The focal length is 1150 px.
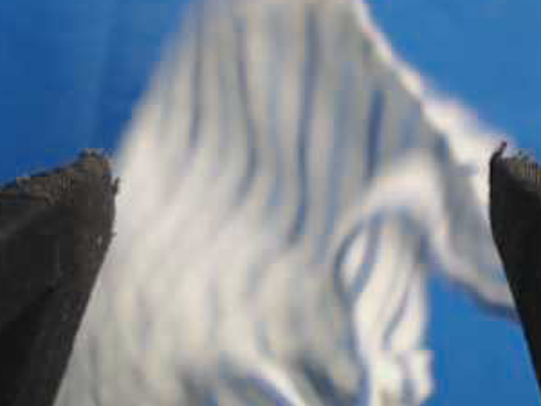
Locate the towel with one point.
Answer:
(253, 313)

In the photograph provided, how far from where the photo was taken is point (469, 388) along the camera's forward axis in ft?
1.60

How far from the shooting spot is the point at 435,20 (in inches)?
21.81

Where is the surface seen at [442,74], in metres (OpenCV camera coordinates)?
(0.082, -0.061, 0.542)

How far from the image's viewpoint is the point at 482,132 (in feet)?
1.74

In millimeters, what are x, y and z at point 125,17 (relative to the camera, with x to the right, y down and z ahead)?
(-73, -93, 571)

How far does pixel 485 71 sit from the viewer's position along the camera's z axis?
0.54m

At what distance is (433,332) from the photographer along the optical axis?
1.632 feet

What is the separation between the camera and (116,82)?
55.8cm

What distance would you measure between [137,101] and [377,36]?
0.12m

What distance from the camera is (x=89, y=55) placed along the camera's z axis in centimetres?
56.5

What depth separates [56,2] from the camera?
1.901 feet
